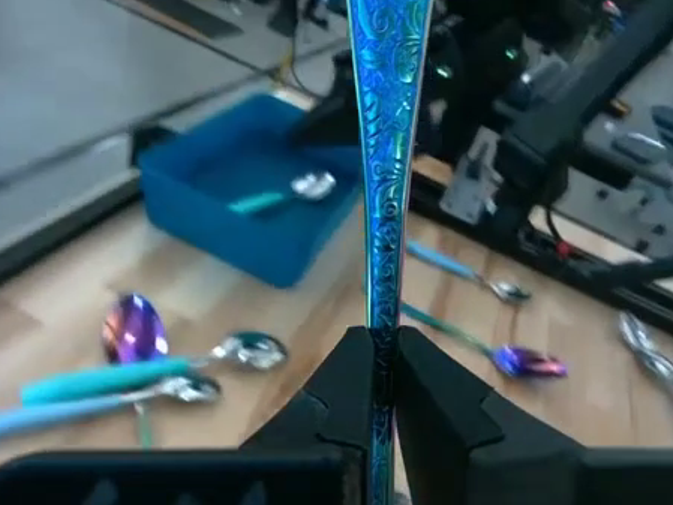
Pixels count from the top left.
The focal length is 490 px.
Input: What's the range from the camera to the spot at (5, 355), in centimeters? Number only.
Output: 34.0
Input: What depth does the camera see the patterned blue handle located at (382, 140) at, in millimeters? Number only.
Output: 93
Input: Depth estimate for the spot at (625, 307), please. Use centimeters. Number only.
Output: 60.3
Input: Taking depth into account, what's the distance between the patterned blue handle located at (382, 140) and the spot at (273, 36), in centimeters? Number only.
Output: 395.3
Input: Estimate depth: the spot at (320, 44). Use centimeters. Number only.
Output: 373.1
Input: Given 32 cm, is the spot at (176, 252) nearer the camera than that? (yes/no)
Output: no
